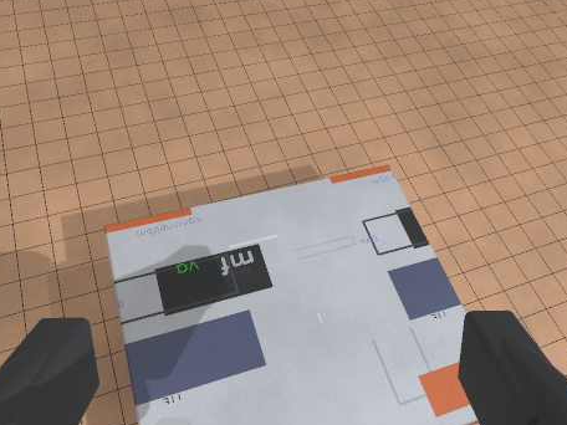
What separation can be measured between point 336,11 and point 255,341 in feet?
1.027

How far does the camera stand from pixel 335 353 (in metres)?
0.205

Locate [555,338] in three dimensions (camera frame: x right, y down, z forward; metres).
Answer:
(0.153, 0.071, 0.288)

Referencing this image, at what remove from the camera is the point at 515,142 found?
14.43 inches

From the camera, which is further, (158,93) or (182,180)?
(158,93)

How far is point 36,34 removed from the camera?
1.249 feet

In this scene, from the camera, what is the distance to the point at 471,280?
0.997 feet

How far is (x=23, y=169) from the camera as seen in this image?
31.8cm

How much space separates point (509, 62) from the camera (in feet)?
1.354

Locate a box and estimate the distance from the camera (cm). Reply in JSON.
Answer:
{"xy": [290, 313], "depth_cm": 21.3}

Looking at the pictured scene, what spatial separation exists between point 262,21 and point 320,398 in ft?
1.013

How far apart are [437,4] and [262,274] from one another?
33.5 cm

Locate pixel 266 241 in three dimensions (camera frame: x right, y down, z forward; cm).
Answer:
(-0.7, 1.3, 23.0)

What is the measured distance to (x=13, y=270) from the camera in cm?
28.4

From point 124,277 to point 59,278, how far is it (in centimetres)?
8.8

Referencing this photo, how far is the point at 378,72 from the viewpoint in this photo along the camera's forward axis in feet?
1.287
